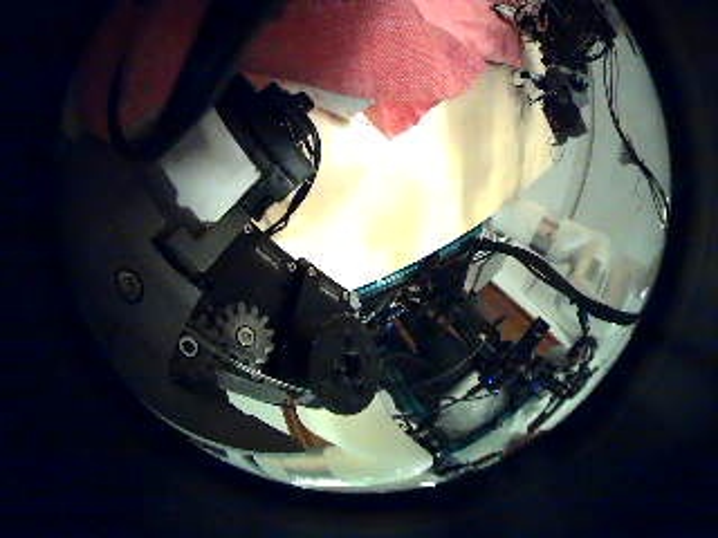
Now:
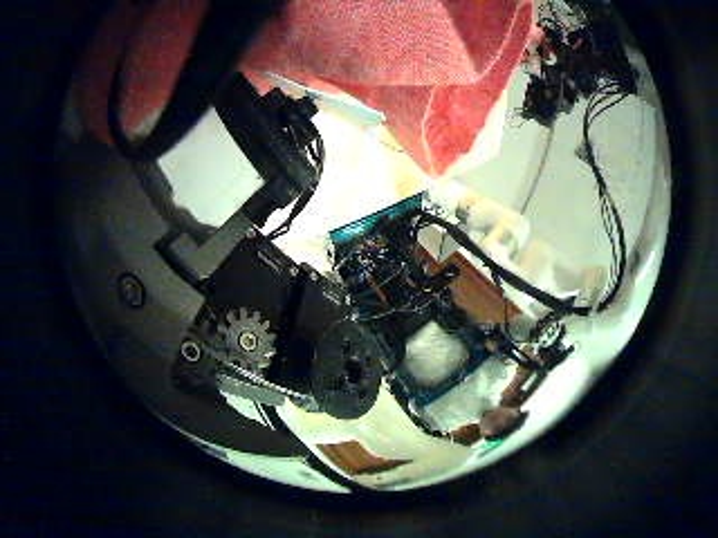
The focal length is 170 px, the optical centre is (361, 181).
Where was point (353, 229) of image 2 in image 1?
[388, 277]
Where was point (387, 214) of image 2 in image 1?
[438, 250]
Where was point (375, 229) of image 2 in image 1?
[420, 274]
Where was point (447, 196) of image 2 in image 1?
[519, 219]
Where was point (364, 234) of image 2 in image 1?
[403, 281]
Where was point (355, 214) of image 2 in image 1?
[401, 260]
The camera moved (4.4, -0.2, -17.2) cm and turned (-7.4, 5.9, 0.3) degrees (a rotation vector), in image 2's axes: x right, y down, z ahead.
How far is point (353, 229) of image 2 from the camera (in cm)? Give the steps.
Same point in image 1: (388, 277)
Lens distortion: too large to triangulate
Estimated depth ≈ 47.6 cm
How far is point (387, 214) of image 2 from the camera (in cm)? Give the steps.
Same point in image 1: (438, 250)
Lens distortion: too large to triangulate
Estimated depth ≈ 50.7 cm
